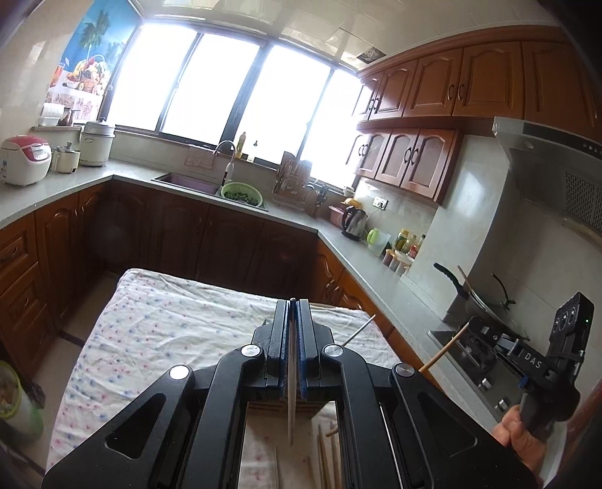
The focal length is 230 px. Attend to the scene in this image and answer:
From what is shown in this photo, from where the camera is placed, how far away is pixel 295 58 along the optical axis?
1665 millimetres

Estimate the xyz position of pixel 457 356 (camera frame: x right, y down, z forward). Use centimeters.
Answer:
(56.7, 37.1, 56.9)

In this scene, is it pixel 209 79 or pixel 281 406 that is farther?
pixel 209 79

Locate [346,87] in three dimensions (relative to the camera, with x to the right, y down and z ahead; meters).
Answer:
(0.566, -1.582, 1.865)

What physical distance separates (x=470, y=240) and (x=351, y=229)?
935 millimetres

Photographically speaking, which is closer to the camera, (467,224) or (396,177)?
(467,224)

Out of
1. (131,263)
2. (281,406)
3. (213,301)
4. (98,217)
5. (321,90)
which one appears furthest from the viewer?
(321,90)

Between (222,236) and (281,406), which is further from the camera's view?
(222,236)

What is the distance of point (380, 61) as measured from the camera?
4.356 ft

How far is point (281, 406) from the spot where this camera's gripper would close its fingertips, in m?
0.286

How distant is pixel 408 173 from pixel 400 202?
0.444 meters

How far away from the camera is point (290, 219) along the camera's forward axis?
1.515m

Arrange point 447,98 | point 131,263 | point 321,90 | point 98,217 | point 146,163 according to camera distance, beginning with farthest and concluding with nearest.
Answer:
1. point 321,90
2. point 146,163
3. point 131,263
4. point 98,217
5. point 447,98

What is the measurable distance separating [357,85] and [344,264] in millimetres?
1813

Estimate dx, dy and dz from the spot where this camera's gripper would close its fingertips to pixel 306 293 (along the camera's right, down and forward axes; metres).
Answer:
(0.108, 0.259, 1.322)

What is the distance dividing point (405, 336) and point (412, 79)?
1491 mm

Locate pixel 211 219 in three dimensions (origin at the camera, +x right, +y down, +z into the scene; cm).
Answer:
(-47.9, -16.8, 136.6)

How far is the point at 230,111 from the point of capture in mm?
1773

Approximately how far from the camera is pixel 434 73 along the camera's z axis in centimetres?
86.0

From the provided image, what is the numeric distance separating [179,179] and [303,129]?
1.192 meters

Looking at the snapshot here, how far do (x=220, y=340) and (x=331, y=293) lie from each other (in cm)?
82.8

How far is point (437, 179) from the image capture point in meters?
0.974

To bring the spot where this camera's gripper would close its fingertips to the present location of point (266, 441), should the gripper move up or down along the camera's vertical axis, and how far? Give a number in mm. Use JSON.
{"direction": "down", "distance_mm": 277}

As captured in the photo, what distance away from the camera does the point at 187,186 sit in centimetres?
156.1

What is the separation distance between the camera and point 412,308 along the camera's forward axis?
0.858m

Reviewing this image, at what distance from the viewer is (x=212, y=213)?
1.352 meters

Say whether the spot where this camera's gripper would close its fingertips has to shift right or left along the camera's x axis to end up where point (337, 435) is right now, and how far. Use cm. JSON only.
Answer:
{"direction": "right", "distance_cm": 8.8}
